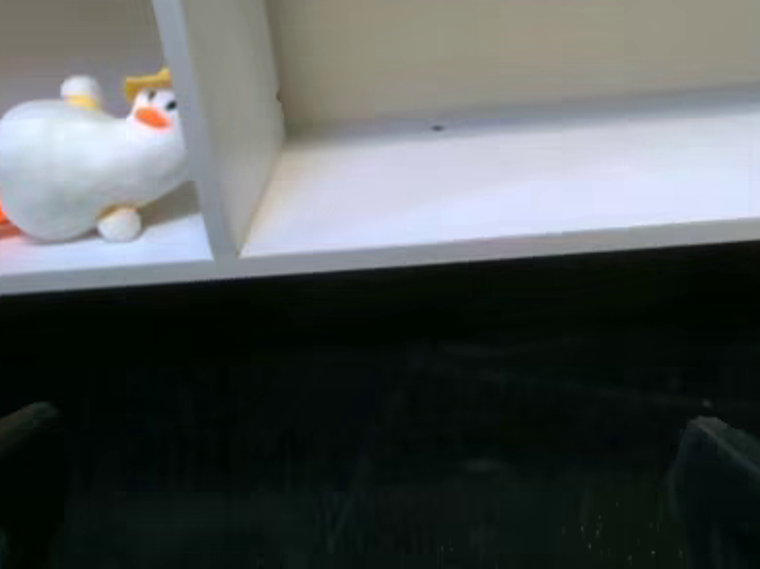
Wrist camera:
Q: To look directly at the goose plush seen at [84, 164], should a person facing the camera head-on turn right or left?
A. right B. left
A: A
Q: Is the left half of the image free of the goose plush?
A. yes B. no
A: B
